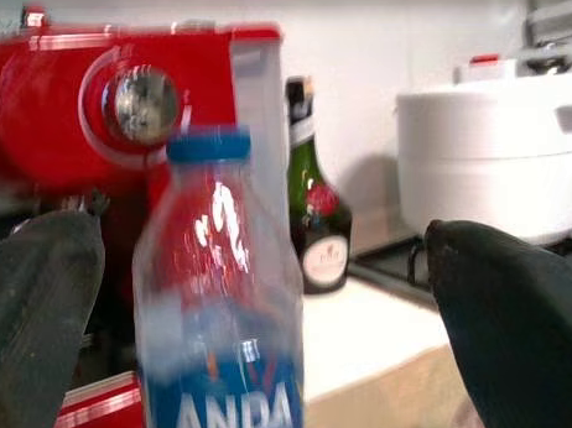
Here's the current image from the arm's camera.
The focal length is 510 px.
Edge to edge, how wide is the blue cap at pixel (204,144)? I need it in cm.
1.1 centimetres
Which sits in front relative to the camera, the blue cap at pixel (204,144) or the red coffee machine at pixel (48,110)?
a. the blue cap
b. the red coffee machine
a
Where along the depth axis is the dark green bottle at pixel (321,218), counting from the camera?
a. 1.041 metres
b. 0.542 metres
b
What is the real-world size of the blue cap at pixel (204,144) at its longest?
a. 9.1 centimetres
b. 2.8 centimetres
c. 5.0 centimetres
b
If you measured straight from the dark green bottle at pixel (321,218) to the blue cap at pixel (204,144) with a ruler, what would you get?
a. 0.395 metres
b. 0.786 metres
a
